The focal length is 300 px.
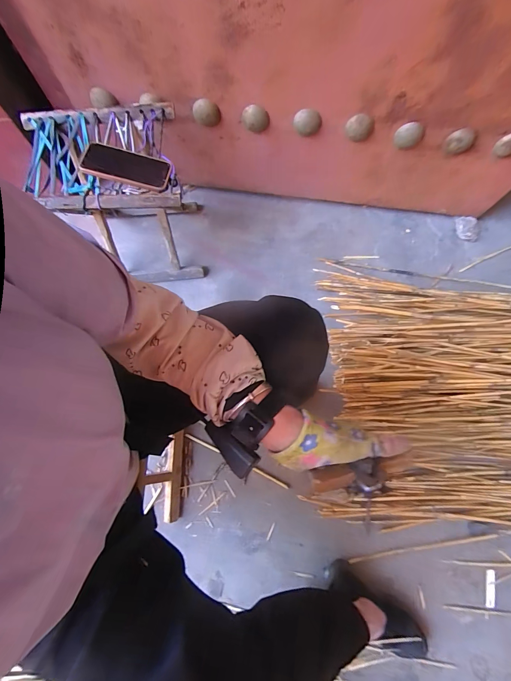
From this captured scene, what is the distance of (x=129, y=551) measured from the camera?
0.405 m

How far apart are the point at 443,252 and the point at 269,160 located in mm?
590

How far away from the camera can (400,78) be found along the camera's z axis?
1.957 feet

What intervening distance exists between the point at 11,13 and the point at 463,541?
4.765 feet

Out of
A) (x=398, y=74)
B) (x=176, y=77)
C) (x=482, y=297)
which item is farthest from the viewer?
(x=482, y=297)

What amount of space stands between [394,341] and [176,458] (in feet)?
2.002

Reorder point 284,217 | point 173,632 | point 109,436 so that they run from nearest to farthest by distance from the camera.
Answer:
point 109,436, point 173,632, point 284,217

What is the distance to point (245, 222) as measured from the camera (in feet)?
3.139

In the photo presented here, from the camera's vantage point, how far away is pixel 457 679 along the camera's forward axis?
26.11 inches

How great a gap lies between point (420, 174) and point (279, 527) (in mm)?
967

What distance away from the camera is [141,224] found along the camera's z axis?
0.928 meters

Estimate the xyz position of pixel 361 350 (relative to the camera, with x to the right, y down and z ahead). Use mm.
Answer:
(251, 24, 718)

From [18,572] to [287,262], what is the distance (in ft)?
2.758

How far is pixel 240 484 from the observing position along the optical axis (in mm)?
753

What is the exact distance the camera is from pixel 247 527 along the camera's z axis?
739 mm

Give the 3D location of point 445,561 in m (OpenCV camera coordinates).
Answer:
(0.446, 0.518, 0.712)

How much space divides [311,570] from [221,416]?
2.025ft

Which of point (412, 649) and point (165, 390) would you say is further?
point (412, 649)

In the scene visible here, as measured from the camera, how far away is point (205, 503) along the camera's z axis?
0.743m

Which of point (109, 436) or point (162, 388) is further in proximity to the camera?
point (162, 388)

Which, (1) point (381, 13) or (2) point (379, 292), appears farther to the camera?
(2) point (379, 292)

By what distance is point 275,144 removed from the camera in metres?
0.765

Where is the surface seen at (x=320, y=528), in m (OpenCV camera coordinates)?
(0.154, 0.449, 0.723)
